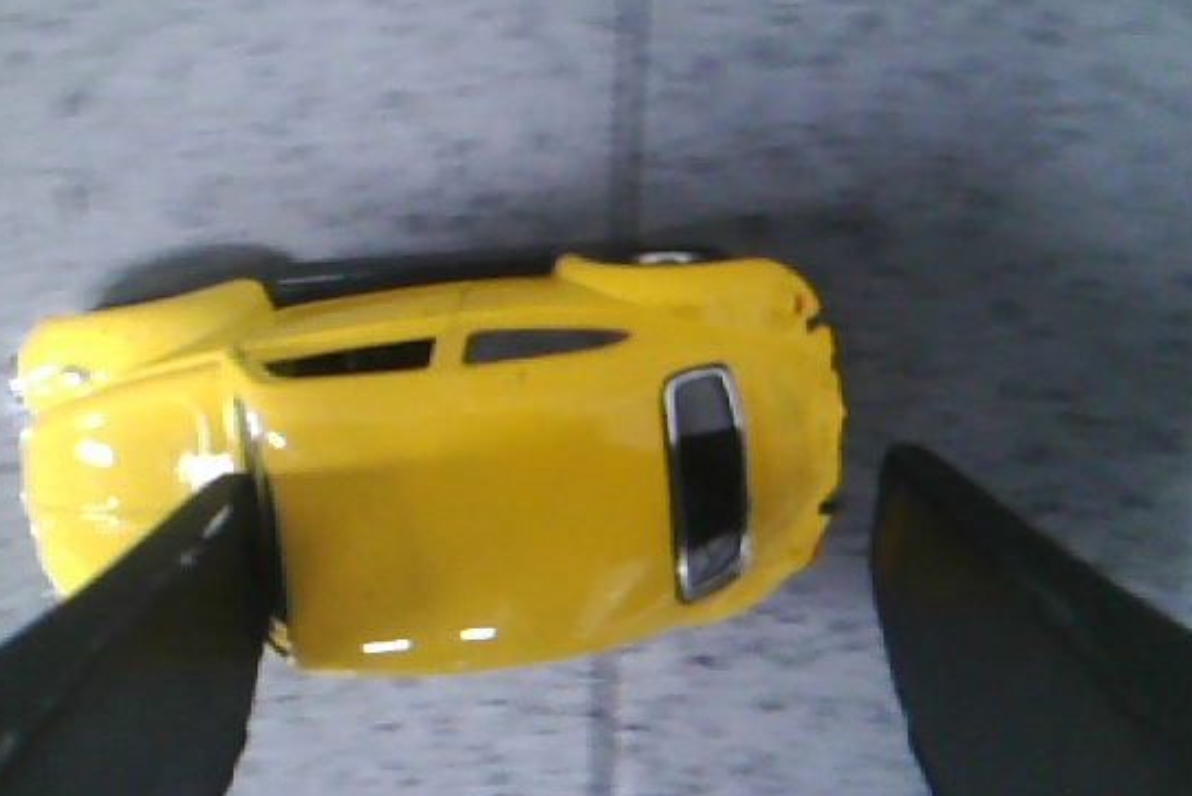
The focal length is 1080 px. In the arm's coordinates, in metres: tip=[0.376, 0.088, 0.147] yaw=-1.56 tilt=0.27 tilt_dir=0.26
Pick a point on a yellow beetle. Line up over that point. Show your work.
Yellow beetle: pixel (556, 455)
Where the gripper would land: (589, 545)
Error right in the image ≈ -0.003 m
Error up in the image ≈ 0.012 m
Image right, in the arm's axes = (cos(yaw), sin(yaw)) = (cos(-1.56), sin(-1.56)) = (0.011, -1.000)
Image up, in the arm's axes = (-sin(yaw), cos(yaw)) = (1.000, 0.011)
Move = error right · image right + error up · image up = -0.003 · (0.011, -1.000) + 0.012 · (1.000, 0.011) = (0.012, 0.003) m
New position = tip + move = (0.376, 0.088) + (0.012, 0.003) = (0.388, 0.091) m
Length of the move = √(0.012² + 0.003²) = 0.012 m
Already lined up (within 0.02 m)? 0.012 < 0.02, so yes
